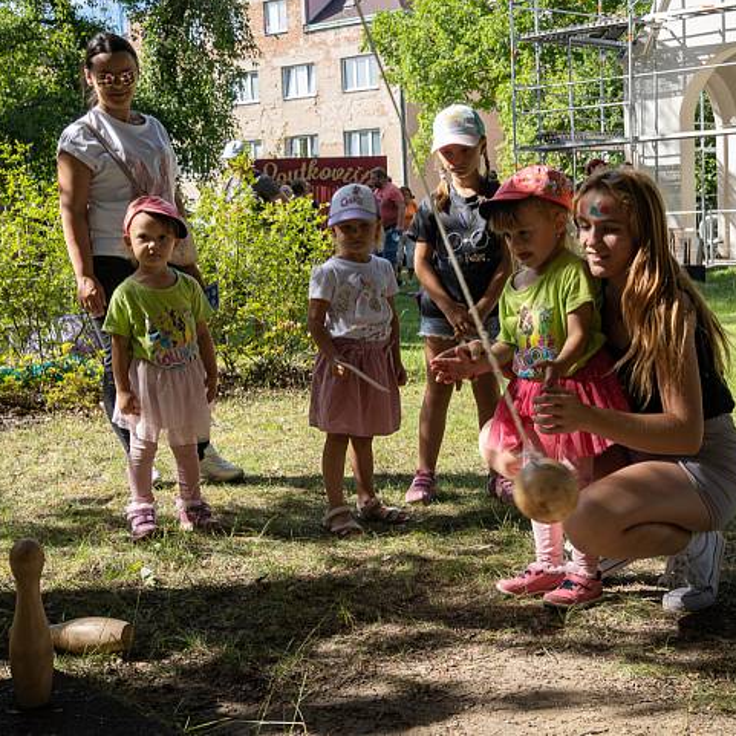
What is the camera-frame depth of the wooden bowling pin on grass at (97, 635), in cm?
339.3
